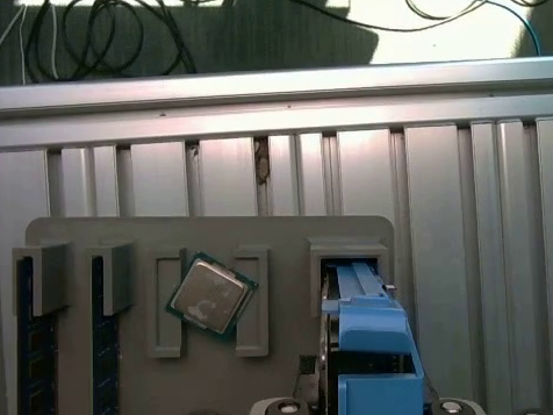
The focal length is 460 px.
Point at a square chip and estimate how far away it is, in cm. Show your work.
Location: (210, 299)
Opposite edges: (183, 281), (241, 313)
Span in pixels = sqrt((241 - 183)**2 + (313 - 281)**2) = 66 px
Real span ~ 3.5 cm
Depth = focal length * real span / span in pixels = 460 * 3.5 / 66 = 24.4 cm
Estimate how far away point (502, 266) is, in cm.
27.5
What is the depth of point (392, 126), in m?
0.272
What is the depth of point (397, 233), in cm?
27.2
